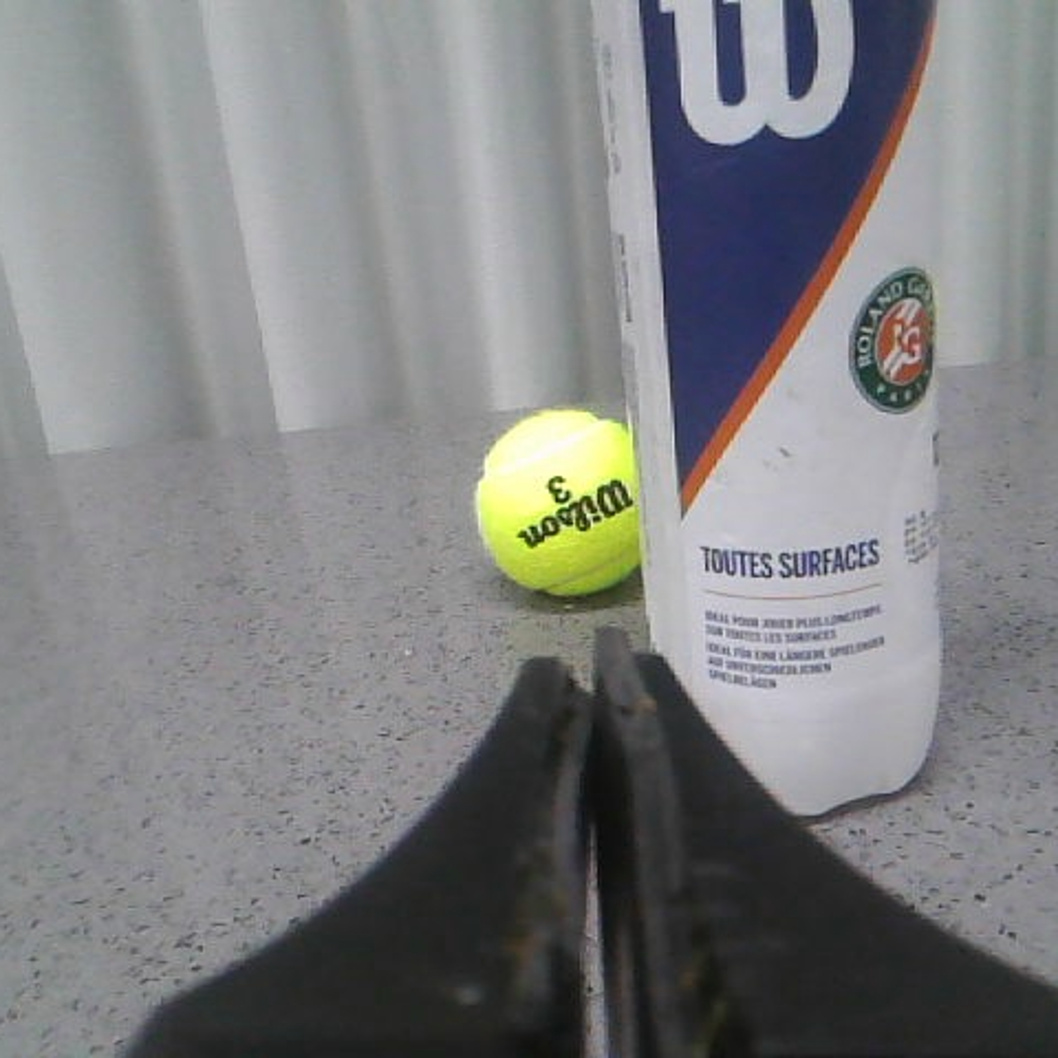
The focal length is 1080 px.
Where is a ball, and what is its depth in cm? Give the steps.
Pixel: (558, 486)
Edges: (552, 410), (561, 593)
Size in pixels = sqrt((561 - 552)**2 + (593 - 410)**2) = 183 px
Physical size ~ 6.4 cm
Distance = focal length * physical size / size in pixels = 1080 * 6.4 / 183 = 37.8 cm
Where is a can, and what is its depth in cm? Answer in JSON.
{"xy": [770, 122], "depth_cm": 20.5}
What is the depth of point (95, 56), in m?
0.600
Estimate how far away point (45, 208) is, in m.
0.607
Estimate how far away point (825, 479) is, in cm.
22.9
